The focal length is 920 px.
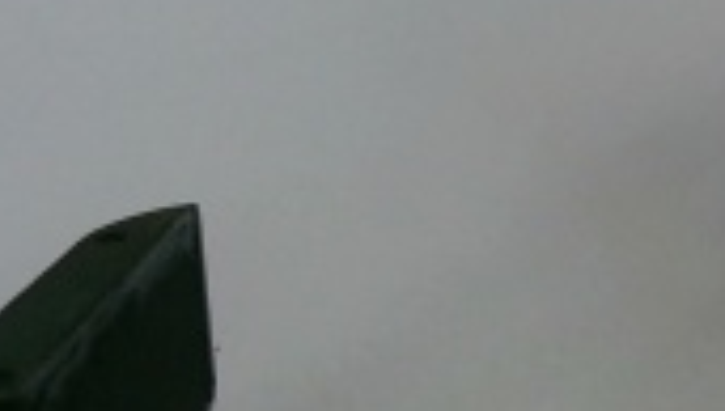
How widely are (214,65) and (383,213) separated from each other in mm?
90

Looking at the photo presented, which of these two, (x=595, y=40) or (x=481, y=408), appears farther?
(x=595, y=40)

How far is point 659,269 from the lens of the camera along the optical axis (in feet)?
1.029

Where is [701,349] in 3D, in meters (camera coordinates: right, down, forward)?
(0.112, 0.048, 0.293)

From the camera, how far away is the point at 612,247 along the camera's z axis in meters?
0.318

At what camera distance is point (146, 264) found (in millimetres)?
87

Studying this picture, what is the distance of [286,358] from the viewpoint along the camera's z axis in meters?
0.270

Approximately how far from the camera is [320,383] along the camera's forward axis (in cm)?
26.5

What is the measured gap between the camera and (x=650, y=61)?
397 mm

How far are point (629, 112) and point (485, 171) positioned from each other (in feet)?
0.260

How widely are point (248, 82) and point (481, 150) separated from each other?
3.51 inches

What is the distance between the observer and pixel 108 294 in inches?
3.20

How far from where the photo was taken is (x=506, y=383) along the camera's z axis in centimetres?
27.4

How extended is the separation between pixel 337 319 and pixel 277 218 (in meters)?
0.043

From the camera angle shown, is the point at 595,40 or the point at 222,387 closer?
the point at 222,387

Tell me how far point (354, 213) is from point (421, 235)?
2.4 cm

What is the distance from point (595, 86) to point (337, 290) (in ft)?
0.518

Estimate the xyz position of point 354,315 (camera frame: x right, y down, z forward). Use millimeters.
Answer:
(-2, 33, 283)

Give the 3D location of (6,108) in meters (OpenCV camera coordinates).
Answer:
(-0.116, -0.032, 0.319)

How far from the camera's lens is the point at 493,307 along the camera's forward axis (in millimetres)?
293

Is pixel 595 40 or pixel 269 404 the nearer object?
pixel 269 404
